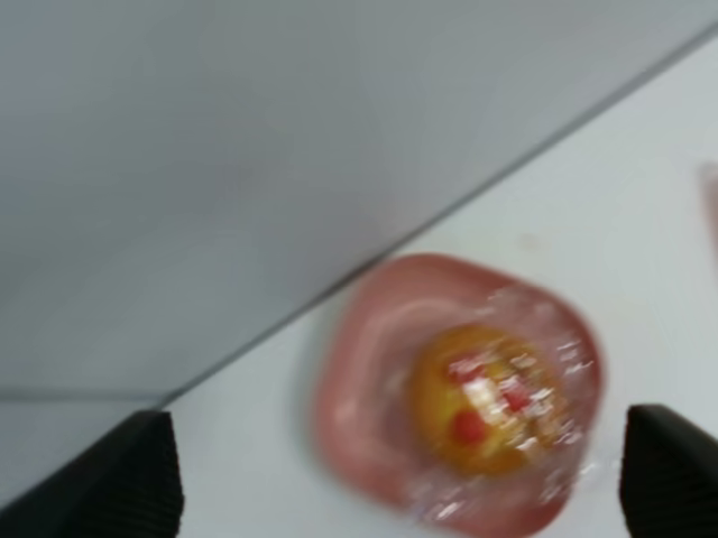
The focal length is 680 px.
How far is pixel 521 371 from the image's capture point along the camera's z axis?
1.128 ft

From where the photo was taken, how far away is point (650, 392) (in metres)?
0.362

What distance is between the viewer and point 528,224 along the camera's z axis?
388mm

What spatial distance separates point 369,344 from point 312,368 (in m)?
0.035

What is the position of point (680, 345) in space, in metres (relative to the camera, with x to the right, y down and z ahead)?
(0.171, 0.043, 0.366)

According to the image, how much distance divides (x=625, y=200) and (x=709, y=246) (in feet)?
0.168

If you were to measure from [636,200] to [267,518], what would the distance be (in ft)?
0.872

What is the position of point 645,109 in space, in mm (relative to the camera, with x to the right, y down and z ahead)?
(166, -90, 398)

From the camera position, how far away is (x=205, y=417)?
38.2 centimetres

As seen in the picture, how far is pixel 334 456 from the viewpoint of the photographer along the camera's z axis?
36.7cm

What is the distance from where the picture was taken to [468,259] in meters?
0.389

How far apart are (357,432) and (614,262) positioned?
0.554 ft

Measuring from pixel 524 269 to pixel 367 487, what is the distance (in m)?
0.146

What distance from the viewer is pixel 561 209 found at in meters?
0.388

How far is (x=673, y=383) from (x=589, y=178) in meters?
0.120

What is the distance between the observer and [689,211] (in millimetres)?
382

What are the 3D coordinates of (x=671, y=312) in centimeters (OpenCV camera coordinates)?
(16.9, 2.5, 37.1)

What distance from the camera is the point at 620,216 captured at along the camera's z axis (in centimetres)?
38.2
